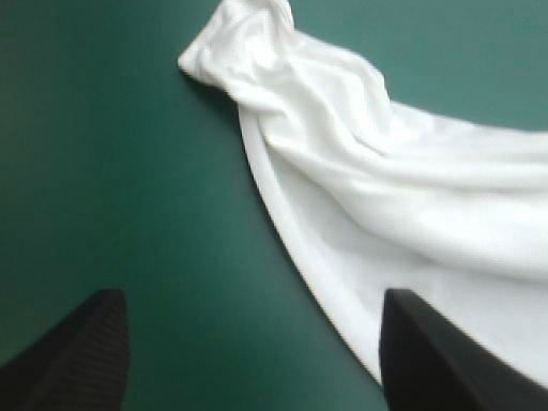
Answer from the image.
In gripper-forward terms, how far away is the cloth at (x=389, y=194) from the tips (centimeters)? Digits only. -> 17.9
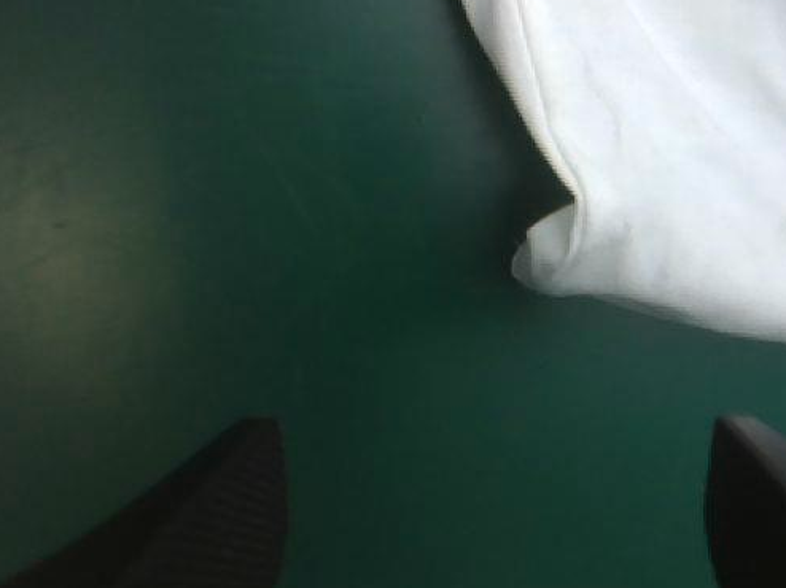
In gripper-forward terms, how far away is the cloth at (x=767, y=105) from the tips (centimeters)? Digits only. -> 9.8
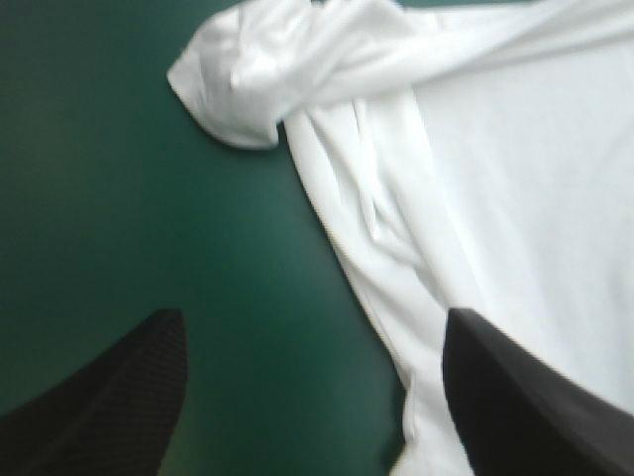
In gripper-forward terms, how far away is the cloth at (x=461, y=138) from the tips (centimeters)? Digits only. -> 21.6
